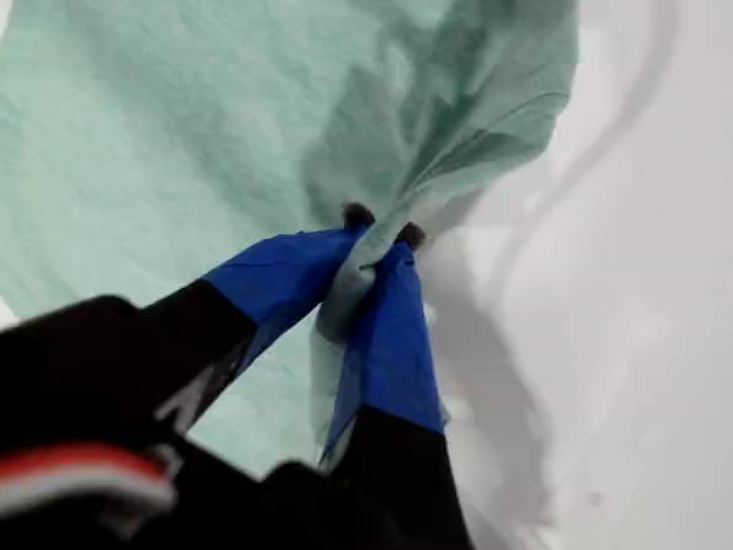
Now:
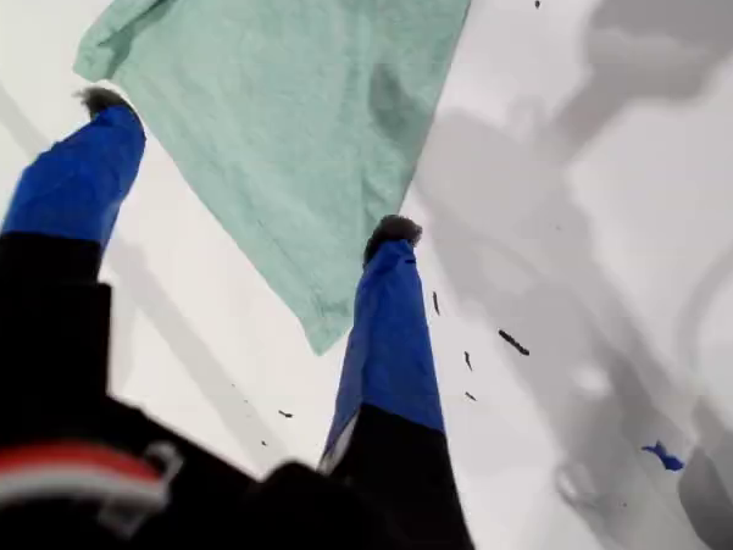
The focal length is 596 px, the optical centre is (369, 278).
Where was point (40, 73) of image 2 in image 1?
out of view
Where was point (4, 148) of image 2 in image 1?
out of view
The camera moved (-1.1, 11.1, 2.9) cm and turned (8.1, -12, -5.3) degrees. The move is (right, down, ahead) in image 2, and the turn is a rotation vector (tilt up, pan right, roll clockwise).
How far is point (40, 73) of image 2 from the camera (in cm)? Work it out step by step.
Match in image 1: out of view, so can't triangulate
Estimated depth ≈ 42.5 cm
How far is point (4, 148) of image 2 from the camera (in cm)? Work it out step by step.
Match in image 1: out of view, so can't triangulate
Estimated depth ≈ 47.1 cm
